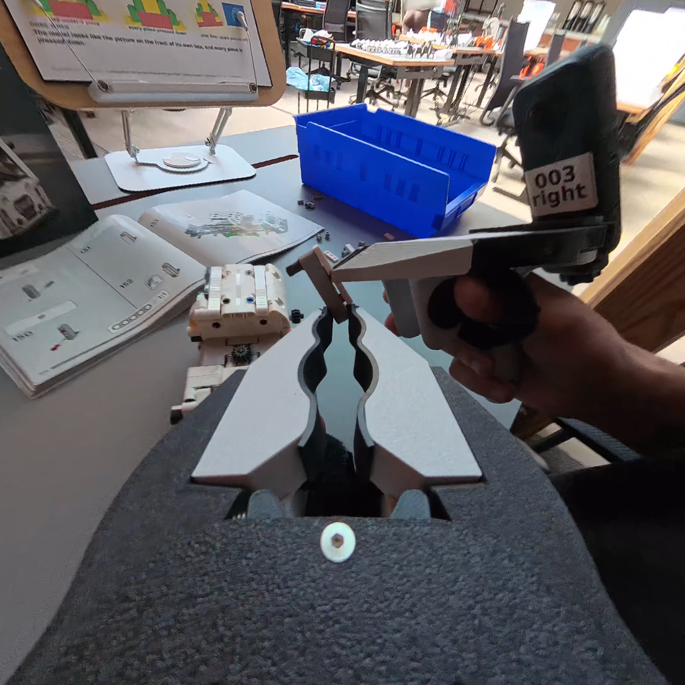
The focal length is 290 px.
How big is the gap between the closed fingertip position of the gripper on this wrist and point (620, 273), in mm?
776

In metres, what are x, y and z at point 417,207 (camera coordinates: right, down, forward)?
(0.112, -0.201, 0.428)

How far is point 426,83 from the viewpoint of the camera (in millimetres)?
4415

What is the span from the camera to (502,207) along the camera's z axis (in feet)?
8.22

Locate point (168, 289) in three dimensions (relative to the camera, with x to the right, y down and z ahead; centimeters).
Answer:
(-18.3, -5.5, 30.2)

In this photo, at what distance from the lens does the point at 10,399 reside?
0.743ft

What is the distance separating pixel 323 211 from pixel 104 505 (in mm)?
459

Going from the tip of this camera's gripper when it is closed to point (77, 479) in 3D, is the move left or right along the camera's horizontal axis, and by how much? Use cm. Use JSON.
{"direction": "left", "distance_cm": 18.2}

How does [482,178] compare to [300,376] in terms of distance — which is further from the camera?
[482,178]

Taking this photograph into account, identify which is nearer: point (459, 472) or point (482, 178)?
point (459, 472)

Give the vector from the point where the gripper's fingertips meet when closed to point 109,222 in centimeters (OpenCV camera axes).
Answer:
(-28.5, -13.3, 19.8)

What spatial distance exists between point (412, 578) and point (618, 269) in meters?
0.86

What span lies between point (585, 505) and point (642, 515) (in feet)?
0.12

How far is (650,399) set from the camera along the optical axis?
172 mm

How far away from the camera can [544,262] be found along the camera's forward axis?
13.3cm

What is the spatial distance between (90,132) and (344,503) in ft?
11.80

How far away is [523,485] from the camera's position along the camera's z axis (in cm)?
6.2

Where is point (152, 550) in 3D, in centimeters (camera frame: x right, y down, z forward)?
(-3.4, 3.8, 5.2)

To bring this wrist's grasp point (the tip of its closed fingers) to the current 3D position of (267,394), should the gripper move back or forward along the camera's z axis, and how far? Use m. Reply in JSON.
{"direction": "back", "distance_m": 0.067}

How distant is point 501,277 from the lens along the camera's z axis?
141 millimetres

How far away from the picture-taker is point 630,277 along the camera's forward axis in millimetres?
607

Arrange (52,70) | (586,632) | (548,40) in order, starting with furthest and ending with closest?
(548,40), (52,70), (586,632)

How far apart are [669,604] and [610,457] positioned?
0.793 ft

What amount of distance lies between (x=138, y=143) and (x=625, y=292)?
126.81 inches

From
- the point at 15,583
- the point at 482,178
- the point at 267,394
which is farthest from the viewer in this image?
the point at 482,178

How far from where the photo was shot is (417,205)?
0.43 metres

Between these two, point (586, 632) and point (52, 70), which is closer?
point (586, 632)
